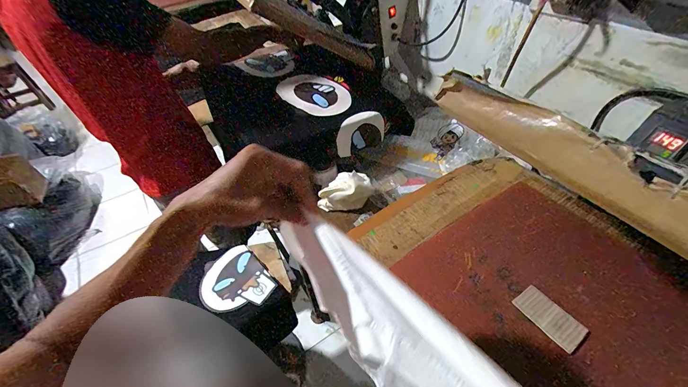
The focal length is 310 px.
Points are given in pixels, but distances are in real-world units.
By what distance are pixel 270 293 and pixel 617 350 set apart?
72.1 cm

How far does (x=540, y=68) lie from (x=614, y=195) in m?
0.644

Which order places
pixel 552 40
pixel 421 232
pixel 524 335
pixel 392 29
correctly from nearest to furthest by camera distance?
pixel 524 335 < pixel 421 232 < pixel 552 40 < pixel 392 29

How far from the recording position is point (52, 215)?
199.0cm

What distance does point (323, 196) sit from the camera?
2.584ft

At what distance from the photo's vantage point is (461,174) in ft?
2.202

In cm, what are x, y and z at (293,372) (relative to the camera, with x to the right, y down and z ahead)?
(-22.1, 78.7, 135.5)

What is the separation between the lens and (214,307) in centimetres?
82.2

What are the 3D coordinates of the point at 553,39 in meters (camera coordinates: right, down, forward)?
(0.465, -0.341, 0.685)

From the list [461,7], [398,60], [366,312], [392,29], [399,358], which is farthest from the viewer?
[398,60]

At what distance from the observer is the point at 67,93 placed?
81.3 centimetres

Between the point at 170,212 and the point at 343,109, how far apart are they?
0.672 m

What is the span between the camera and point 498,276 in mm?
485

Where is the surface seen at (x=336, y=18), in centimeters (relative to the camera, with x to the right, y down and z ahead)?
(-2.5, -58.6, 103.4)

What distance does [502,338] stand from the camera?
16.55 inches

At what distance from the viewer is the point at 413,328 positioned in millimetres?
237

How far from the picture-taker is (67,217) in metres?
2.056

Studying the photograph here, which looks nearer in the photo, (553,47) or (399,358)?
(399,358)

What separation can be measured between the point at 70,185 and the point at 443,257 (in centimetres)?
247.3

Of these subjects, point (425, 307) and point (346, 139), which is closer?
point (425, 307)

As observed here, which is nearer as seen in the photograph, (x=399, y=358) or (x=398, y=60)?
(x=399, y=358)

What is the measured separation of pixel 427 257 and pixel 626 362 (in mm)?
281

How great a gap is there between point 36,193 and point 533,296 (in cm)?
263.6
